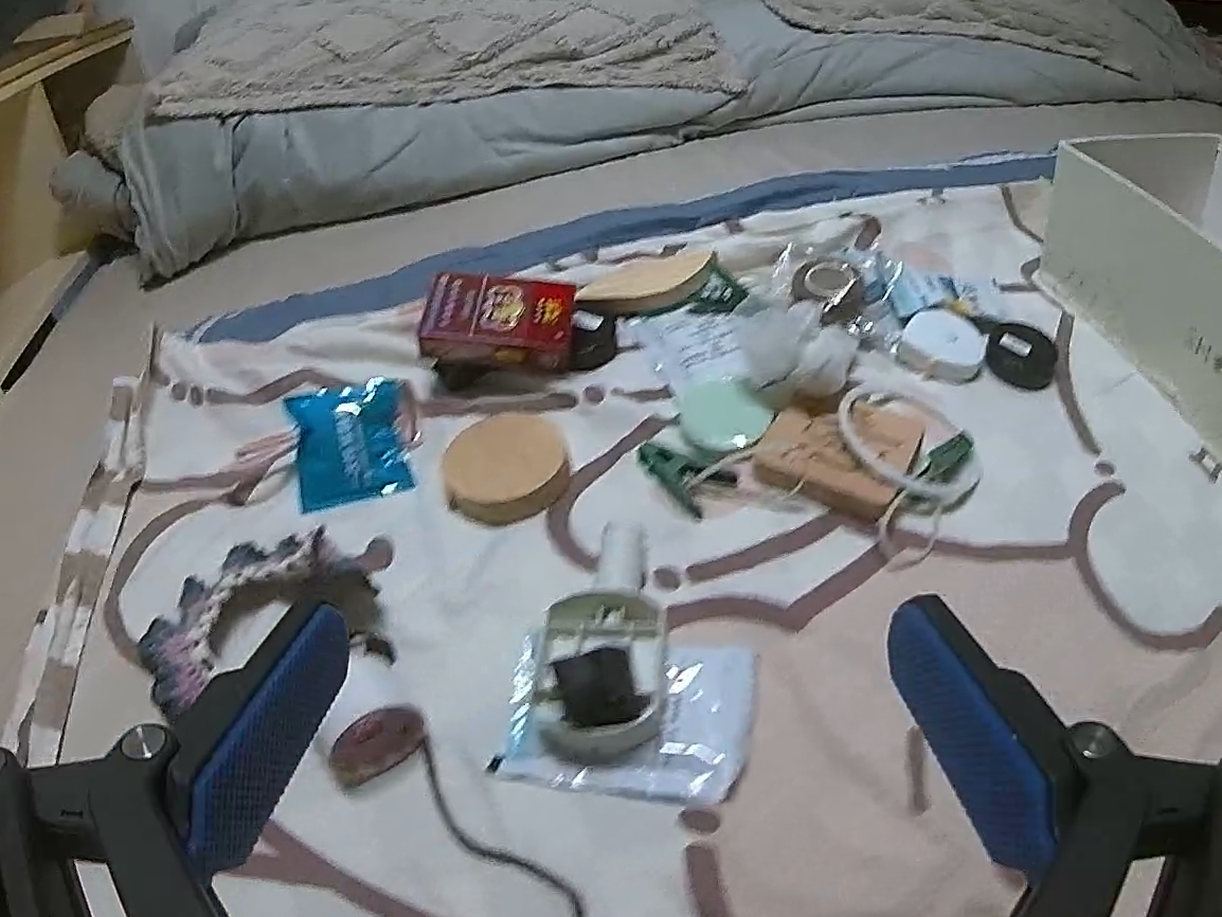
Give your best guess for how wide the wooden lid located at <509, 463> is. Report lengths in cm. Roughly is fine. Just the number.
6

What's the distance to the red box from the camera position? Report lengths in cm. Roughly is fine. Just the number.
37

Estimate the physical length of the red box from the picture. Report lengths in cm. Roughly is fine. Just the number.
9

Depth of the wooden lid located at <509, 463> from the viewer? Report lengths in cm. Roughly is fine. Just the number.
33

